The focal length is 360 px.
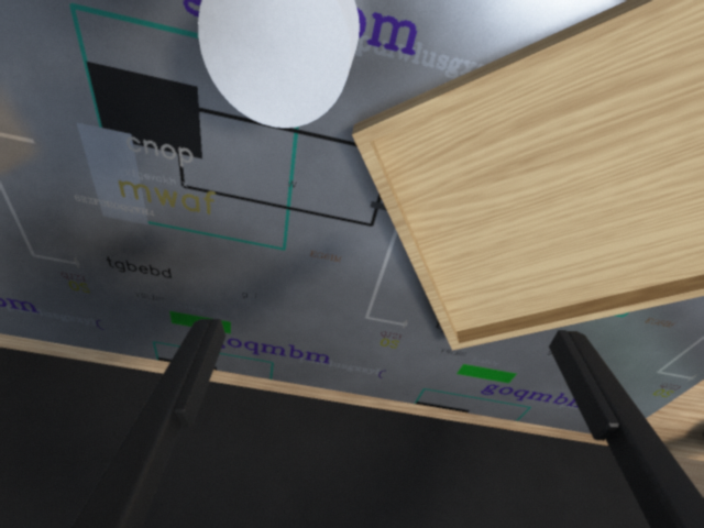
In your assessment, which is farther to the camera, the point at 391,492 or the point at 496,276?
the point at 391,492

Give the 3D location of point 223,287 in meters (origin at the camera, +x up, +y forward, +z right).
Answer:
(-0.015, 0.227, -0.080)

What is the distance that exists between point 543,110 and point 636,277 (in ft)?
0.377

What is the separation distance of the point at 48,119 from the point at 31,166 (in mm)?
32

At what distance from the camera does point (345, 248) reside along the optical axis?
201mm

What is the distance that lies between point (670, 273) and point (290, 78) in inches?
8.47

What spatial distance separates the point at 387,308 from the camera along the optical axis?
0.753ft

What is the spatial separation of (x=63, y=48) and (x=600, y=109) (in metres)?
0.216

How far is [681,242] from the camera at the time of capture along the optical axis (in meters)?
0.181

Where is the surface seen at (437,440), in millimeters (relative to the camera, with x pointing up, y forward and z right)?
(-242, 500, 117)

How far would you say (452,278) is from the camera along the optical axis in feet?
0.677

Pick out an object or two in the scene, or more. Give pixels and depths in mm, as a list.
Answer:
- tray (554, 176): 164 mm
- cylinder (278, 55): 101 mm

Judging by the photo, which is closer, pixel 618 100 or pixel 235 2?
pixel 235 2

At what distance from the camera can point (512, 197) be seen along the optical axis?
0.172 m

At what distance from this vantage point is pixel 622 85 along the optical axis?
139 millimetres

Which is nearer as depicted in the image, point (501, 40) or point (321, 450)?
point (501, 40)

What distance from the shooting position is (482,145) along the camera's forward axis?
0.516 feet

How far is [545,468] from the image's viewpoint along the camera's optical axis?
49.9cm
